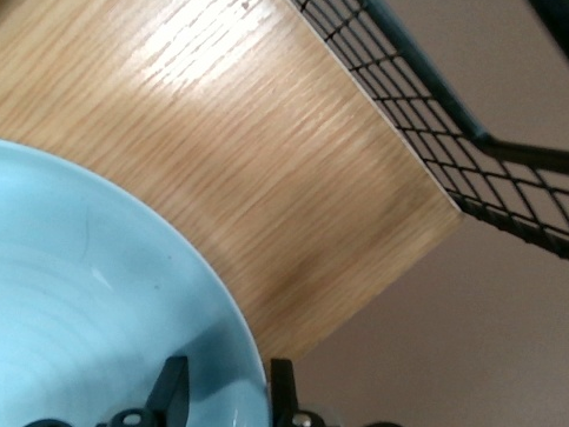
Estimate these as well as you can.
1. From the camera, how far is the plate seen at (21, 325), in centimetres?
14.5 centimetres.
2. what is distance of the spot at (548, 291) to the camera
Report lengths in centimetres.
34.4 centimetres.
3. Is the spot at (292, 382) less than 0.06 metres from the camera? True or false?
False.
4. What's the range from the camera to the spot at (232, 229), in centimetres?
14.8 centimetres.
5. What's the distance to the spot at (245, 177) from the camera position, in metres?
0.145 metres.
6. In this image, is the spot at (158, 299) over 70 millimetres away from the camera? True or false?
True.
